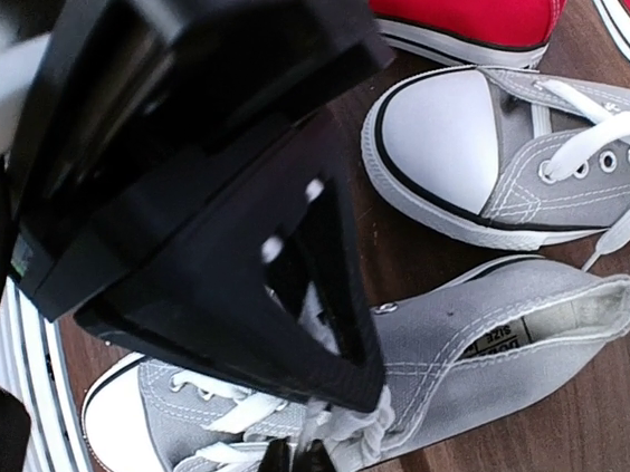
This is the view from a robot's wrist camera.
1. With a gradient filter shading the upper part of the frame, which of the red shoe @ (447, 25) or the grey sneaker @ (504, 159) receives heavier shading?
The red shoe.
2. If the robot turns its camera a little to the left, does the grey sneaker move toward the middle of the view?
No.
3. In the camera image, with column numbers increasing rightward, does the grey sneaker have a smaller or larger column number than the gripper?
Larger.
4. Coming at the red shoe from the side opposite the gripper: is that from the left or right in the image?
Right.
